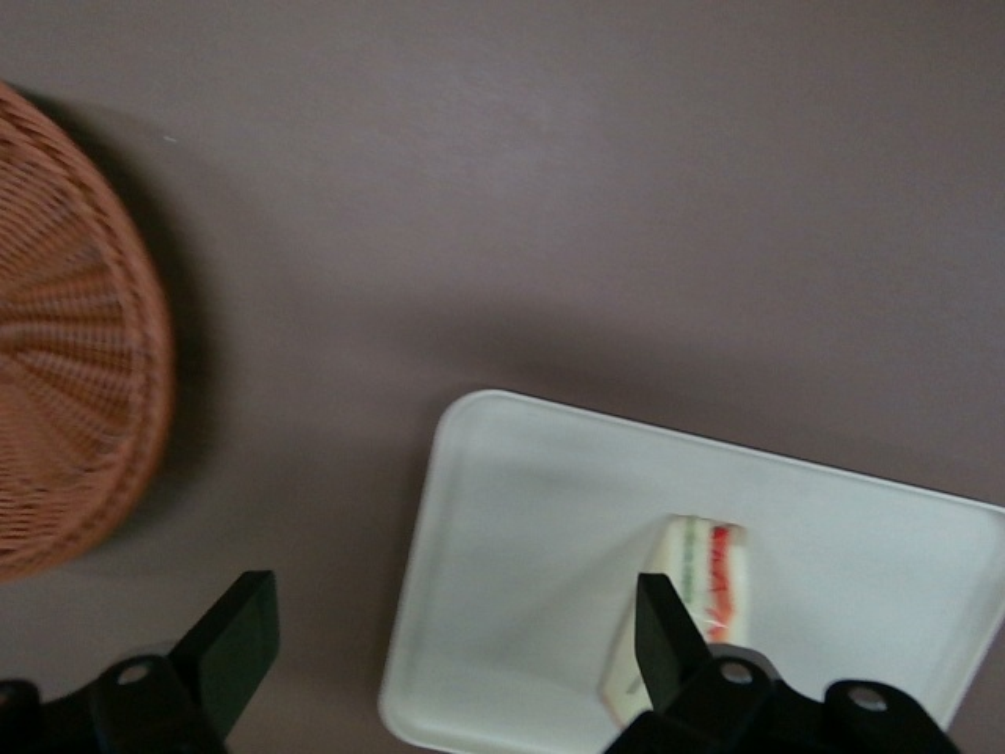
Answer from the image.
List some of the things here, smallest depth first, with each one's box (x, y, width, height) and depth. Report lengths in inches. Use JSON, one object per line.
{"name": "brown wicker basket", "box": [0, 83, 173, 497], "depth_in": 14.0}
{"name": "white rectangular tray", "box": [380, 391, 625, 363], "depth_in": 15.3}

